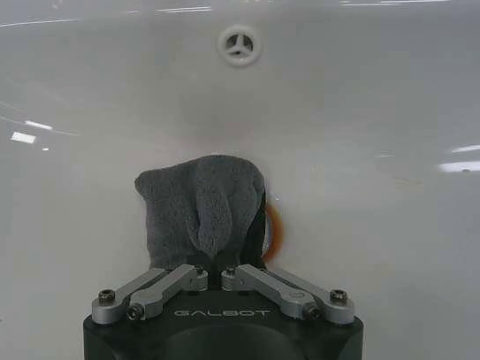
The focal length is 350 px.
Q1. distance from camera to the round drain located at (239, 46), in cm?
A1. About 22.7 centimetres.

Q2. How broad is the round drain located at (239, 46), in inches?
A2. About 1.0 inches.

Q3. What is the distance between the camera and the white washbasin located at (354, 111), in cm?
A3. About 24.3 centimetres.

